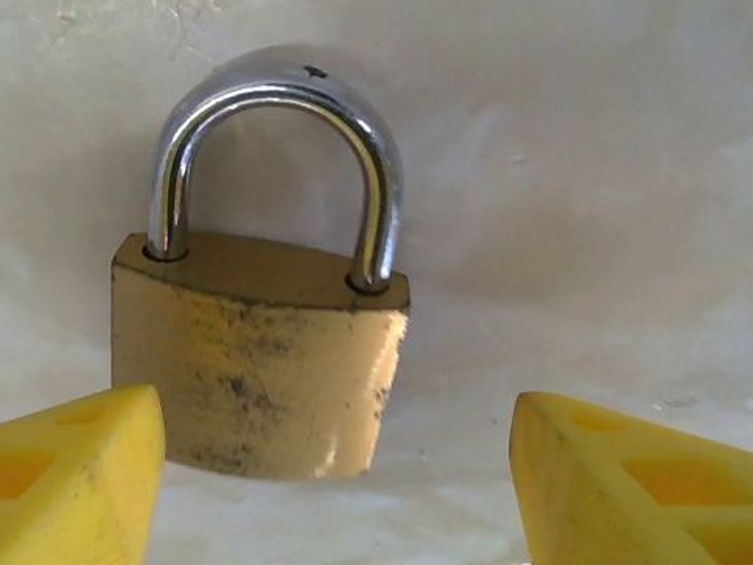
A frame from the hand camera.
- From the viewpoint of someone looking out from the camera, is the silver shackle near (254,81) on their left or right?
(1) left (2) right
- 1
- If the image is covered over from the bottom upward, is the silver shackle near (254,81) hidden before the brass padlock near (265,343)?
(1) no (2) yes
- 1
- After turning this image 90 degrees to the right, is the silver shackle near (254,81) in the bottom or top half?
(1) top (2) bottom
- 1
